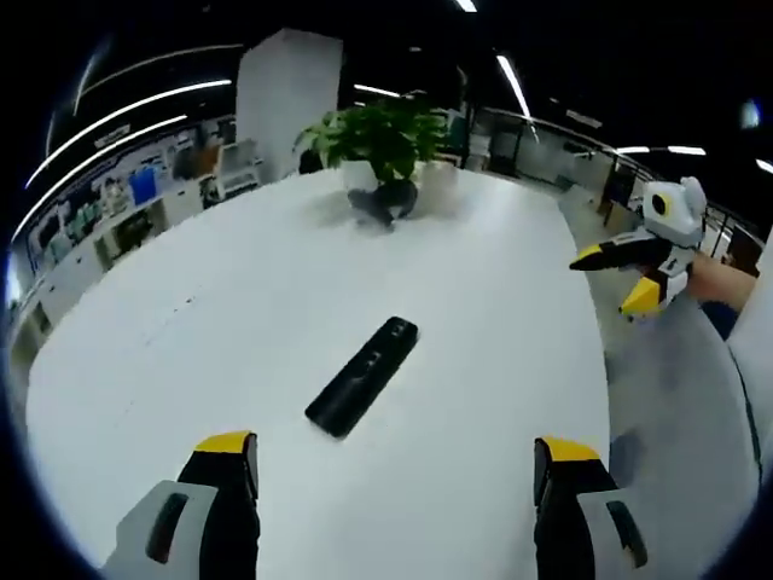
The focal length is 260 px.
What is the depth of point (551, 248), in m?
0.533
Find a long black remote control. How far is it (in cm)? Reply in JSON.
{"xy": [355, 387], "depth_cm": 22.3}
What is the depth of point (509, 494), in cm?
15.9
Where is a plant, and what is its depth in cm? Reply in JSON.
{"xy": [390, 133], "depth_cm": 45.2}
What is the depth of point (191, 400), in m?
0.196
